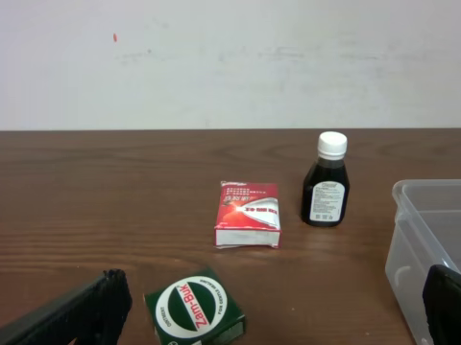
1. Regardless of apparent size in the photo, which is smaller, the small dark bottle or the white cap at pixel (331,139)?
A) the small dark bottle B) the white cap
B
2. in the image, relative to the green box at pixel (197,315), is the white cap at pixel (331,139) left or right?
A) right B) left
A
3. Measured against the green box at pixel (197,315), does the small dark bottle sit left or right in the frame?
A) left B) right
B
